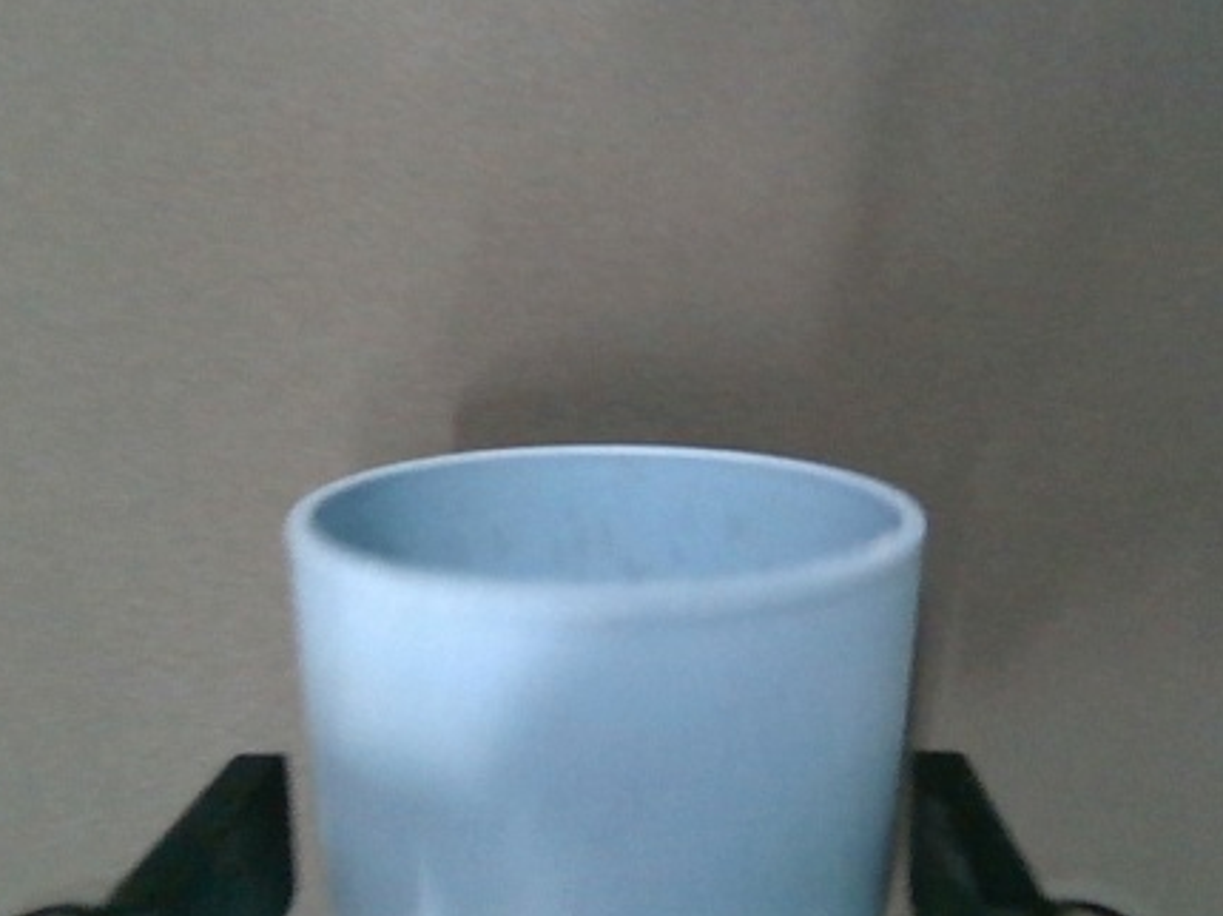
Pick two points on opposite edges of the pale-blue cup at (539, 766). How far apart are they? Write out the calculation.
True size ~ 7.0 cm
Edges: (317, 766), (900, 766)
Size in pixels = 900 - 317 = 583 px
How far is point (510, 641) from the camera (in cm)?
10.7
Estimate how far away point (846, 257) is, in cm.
17.5
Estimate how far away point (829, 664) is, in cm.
12.0
